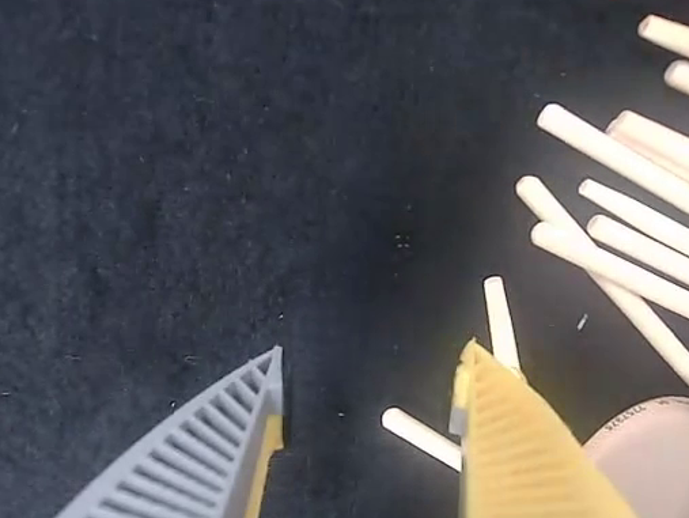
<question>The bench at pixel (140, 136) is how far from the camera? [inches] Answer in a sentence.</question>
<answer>The bench at pixel (140, 136) is at a depth of 5.3 in.</answer>
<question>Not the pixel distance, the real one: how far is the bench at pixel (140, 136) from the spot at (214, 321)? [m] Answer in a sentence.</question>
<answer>The distance from the bench at pixel (140, 136) to the spot at (214, 321) is 0.044 m.</answer>
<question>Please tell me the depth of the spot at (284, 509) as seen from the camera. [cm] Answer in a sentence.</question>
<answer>From the lens, the spot at (284, 509) is about 15.9 cm away.</answer>
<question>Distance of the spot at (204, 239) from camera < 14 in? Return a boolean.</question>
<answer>true</answer>
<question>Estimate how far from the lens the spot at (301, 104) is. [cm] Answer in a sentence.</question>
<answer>The range from the camera to the spot at (301, 104) is 13.2 cm.</answer>
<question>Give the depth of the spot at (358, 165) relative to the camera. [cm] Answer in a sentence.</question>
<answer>The camera sees the spot at (358, 165) at a depth of 13.6 cm.</answer>
